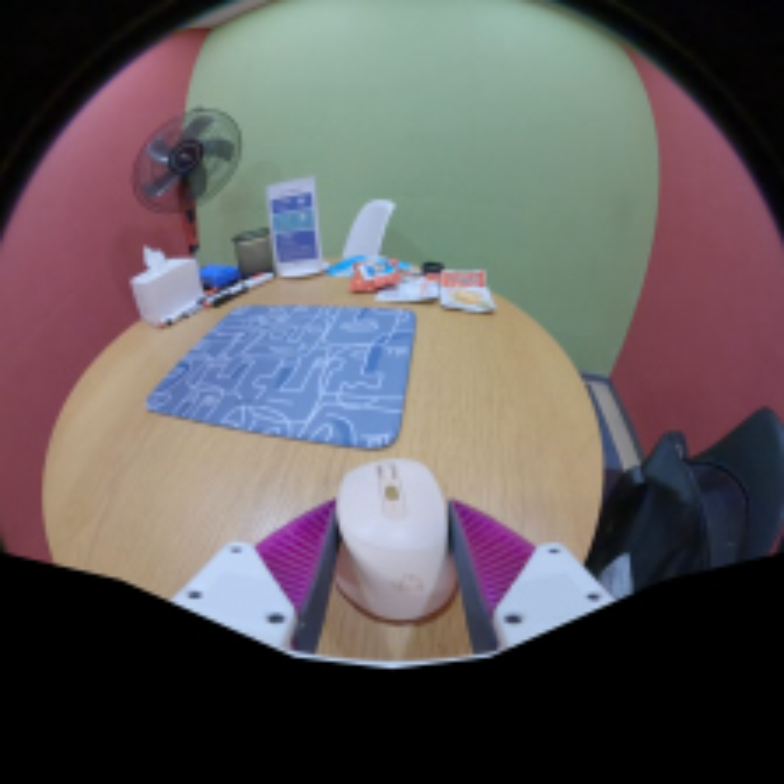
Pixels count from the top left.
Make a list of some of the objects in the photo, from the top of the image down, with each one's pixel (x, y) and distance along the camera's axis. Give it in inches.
white sign stand: [292, 204]; 18.7 in
white chair: [365, 236]; 36.7 in
blue object: [211, 274]; 20.0 in
snack packet: [376, 274]; 19.0 in
snack packet: [460, 288]; 19.4 in
snack packet: [411, 288]; 18.9 in
white tissue box: [162, 292]; 16.1 in
blue mouse pad: [327, 376]; 12.3 in

